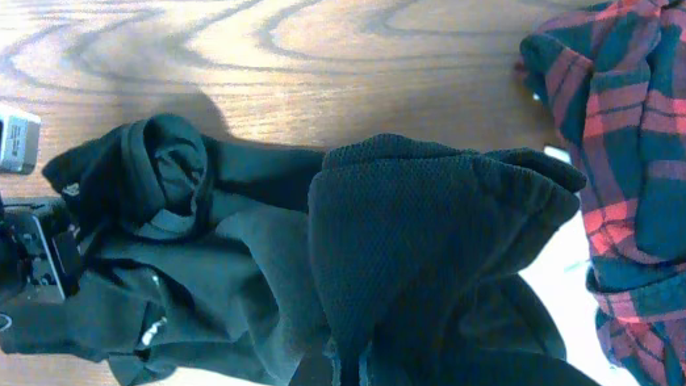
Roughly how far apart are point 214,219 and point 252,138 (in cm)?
8.1

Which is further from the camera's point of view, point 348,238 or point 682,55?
point 682,55

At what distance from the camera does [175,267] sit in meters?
0.36

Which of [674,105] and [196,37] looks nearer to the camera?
[674,105]

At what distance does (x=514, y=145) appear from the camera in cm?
35.0

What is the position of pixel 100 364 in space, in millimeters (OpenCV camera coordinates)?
(-220, 156, 384)

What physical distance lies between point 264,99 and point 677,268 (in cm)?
33.8

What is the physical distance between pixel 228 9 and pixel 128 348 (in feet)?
1.06

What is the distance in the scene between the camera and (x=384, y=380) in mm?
67

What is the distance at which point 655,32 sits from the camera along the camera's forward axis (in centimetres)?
28.5

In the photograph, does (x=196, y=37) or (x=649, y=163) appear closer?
(x=649, y=163)

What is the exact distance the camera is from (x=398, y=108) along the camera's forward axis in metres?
0.37

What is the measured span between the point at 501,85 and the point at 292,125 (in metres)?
0.18

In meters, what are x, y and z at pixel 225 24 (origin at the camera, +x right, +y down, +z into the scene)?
(-0.113, -0.162, 0.415)

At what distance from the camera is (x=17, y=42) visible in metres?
0.46

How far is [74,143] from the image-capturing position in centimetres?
42.4

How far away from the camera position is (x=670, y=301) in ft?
0.82
